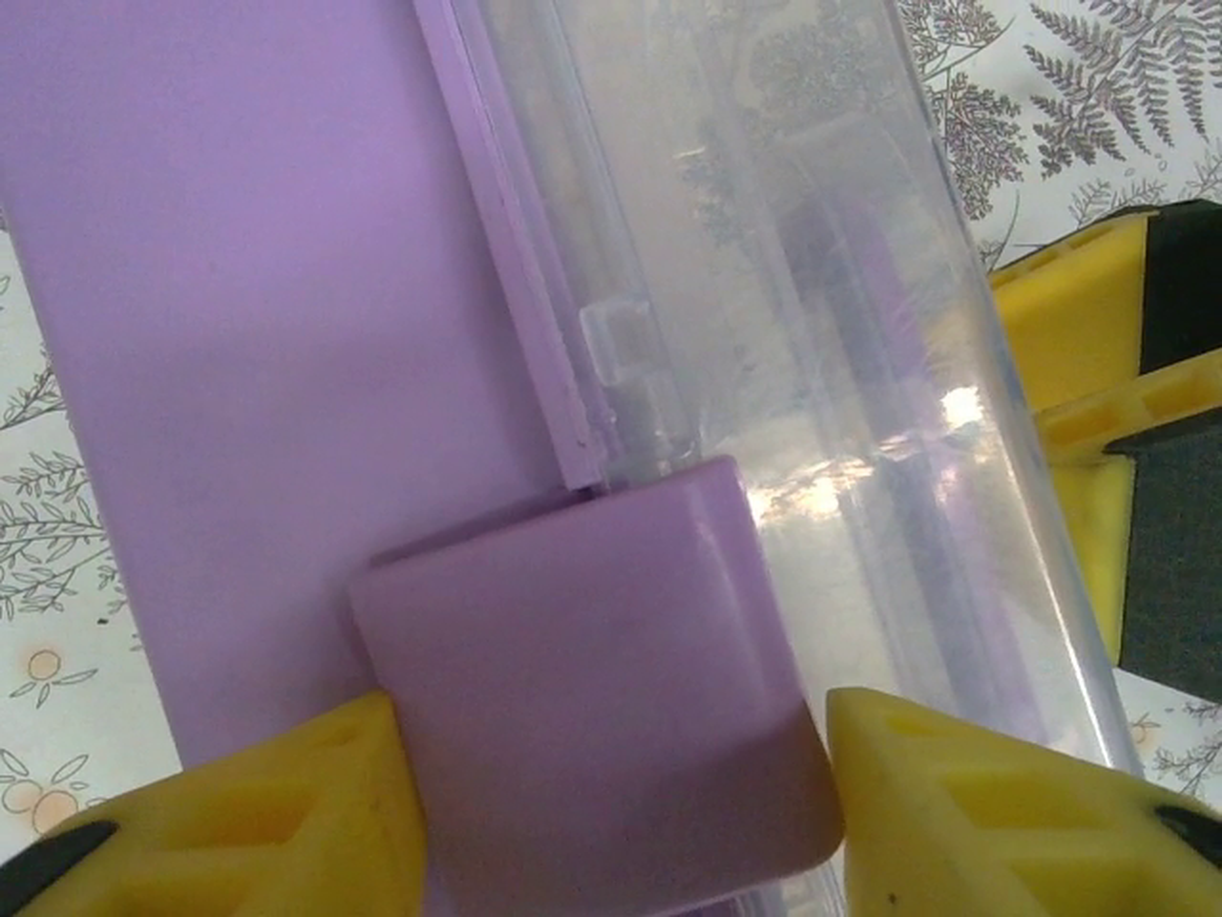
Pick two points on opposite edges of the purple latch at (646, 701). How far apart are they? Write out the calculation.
Actual size: about 4.6 cm
Edges: (415, 775), (793, 655)
Apparent size = sqrt((793 - 415)^2 + (775 - 655)^2) = 397 px
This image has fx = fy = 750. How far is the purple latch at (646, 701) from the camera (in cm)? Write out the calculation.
Distance from the camera = focal length * actual size / apparent size = 750 * 4.6 / 397 = 8.7 cm
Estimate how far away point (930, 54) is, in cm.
28.7
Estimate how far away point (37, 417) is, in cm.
21.9
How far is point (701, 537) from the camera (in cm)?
8.6
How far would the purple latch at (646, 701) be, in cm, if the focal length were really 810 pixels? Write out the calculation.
Distance from the camera = focal length * actual size / apparent size = 810 * 4.6 / 397 = 9.4 cm
